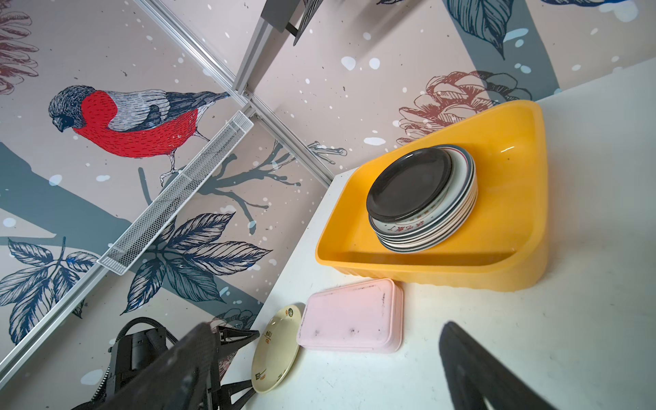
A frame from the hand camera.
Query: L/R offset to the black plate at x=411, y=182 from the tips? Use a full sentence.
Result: Taken left-right from the claw, the black plate at x=411, y=182 is located 14.4 cm right.
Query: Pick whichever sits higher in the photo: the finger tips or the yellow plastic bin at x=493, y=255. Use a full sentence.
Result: The yellow plastic bin at x=493, y=255 is higher in the photo.
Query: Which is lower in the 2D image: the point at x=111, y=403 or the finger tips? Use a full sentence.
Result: In the 2D image, the point at x=111, y=403 appears lower than the finger tips.
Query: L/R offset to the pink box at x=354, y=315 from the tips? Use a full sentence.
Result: Taken left-right from the claw, the pink box is located 4.4 cm right.
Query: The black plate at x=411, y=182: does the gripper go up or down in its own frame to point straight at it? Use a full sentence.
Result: To aim directly at the black plate at x=411, y=182, the end effector must shift, in its own frame, down.
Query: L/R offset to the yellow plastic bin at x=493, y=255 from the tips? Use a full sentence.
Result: Taken left-right from the claw, the yellow plastic bin is located 20.4 cm right.
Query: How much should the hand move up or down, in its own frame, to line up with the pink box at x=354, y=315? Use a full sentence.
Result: The TCP, moving up or down in the tool frame to center on the pink box at x=354, y=315, needs to go 21.1 cm down.
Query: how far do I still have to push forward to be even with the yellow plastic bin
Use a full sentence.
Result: Along the tool axis, the yellow plastic bin sits beyond the tool tip by 15.7 cm.
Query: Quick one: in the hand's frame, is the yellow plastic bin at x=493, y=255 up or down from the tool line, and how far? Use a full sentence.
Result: The gripper's vertical error to the yellow plastic bin at x=493, y=255, expressed in its own frame, is 9.2 cm down.
